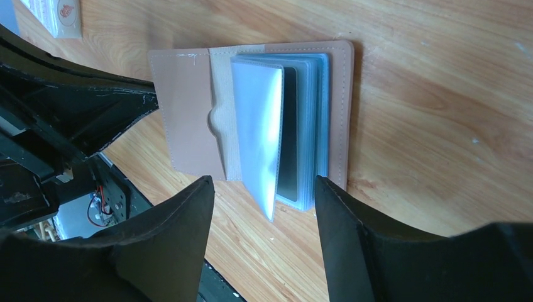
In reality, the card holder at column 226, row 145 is 4 in wide.
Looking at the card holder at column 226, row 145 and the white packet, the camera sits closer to the card holder.
